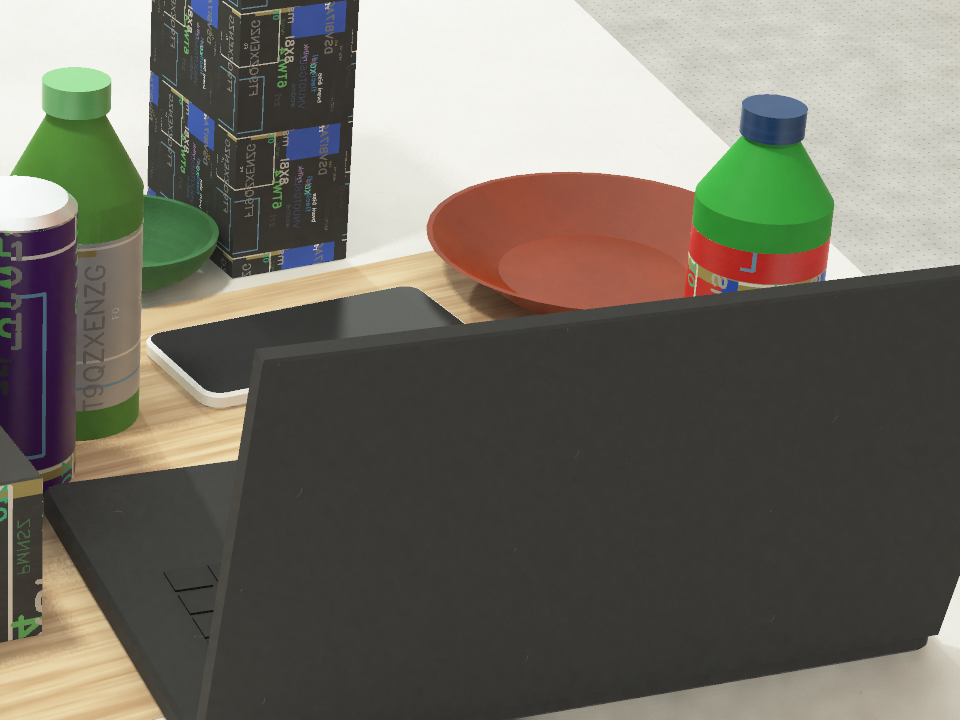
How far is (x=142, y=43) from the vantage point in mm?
1893

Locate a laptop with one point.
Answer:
[550, 510]

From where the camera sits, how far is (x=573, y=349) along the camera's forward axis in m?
1.12

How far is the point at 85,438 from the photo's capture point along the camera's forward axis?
1.44m

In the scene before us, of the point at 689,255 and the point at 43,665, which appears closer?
the point at 43,665

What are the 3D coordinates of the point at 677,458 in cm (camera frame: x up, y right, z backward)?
(-3.6, 7.3, -118.2)

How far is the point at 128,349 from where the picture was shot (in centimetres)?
143.2

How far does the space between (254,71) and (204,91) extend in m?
0.04

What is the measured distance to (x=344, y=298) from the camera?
61.84 inches

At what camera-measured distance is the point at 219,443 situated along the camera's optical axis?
4.732ft

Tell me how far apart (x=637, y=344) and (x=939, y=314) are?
124mm

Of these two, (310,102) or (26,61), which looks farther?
(26,61)

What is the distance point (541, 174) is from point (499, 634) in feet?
1.70

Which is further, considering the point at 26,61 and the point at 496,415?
the point at 26,61

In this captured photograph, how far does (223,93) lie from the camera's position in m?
1.57

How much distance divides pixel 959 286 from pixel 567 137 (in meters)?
0.65

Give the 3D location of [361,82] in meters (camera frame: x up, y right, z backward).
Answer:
(0.161, -0.069, -1.860)

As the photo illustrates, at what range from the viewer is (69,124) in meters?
1.39
